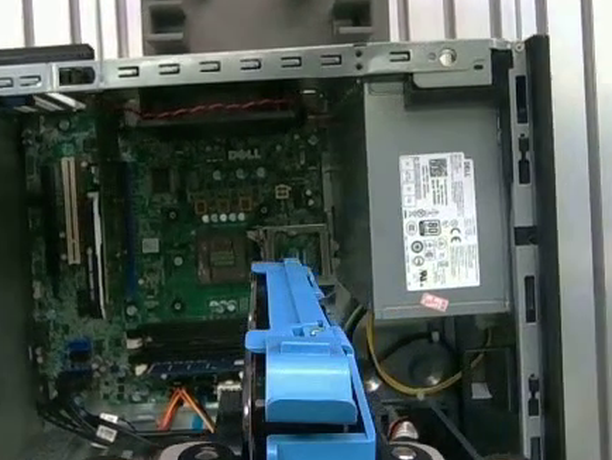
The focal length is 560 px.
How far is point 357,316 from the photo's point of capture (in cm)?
46.0

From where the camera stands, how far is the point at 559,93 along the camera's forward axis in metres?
0.50

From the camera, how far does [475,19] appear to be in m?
0.48

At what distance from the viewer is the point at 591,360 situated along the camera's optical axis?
51.5cm

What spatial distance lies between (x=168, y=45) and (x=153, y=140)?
0.08m

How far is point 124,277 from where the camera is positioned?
1.450ft

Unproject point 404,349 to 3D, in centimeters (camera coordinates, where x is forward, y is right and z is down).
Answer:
(48.5, 8.1, 10.0)

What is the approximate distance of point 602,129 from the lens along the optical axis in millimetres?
501

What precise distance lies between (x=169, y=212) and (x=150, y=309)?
82mm

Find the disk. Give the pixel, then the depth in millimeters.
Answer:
[308,424], 117 millimeters

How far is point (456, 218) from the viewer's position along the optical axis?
1.078ft

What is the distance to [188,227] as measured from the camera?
0.45 meters

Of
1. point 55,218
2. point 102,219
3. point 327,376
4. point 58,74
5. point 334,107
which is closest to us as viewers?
point 327,376

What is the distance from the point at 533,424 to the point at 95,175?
31.6 centimetres

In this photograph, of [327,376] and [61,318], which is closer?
[327,376]

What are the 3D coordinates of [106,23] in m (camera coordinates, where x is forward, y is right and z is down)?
(0.454, -0.169, -0.176)

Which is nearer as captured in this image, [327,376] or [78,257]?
[327,376]

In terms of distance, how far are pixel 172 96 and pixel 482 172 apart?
182 millimetres
